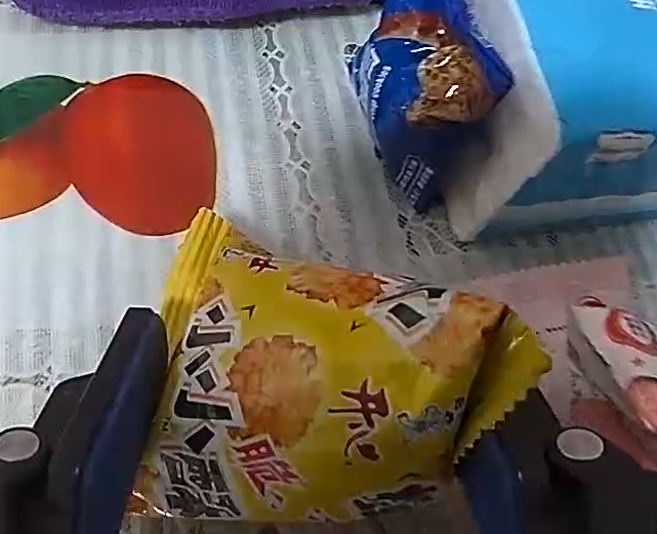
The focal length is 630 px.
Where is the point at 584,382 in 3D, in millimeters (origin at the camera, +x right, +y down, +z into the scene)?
(53, 26, 123)

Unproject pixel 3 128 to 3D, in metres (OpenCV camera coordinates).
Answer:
(-0.090, -0.036, 0.155)

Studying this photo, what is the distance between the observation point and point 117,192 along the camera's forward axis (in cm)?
15.6

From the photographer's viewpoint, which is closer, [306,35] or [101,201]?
[101,201]

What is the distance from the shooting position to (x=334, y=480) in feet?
0.339

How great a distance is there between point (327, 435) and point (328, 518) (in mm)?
19

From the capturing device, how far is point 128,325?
104 mm

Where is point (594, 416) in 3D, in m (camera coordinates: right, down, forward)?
(0.055, 0.033, 0.120)

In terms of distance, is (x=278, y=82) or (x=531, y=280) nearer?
(x=531, y=280)

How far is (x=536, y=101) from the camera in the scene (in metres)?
0.130

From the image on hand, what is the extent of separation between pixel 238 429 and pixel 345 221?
0.260ft

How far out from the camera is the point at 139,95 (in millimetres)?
169

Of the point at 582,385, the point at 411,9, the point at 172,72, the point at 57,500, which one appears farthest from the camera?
the point at 172,72

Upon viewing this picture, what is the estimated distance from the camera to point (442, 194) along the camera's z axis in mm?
173

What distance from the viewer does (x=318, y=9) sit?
19.7 cm

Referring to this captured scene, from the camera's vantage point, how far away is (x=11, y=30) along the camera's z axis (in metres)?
0.168

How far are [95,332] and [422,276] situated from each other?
84mm

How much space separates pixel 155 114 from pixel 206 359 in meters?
0.091

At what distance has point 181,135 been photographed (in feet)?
0.549

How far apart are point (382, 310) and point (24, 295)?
89mm

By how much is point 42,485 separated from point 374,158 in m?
0.131

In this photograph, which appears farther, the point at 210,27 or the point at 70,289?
the point at 210,27

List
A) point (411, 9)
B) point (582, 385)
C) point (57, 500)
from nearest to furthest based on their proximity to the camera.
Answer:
1. point (57, 500)
2. point (582, 385)
3. point (411, 9)
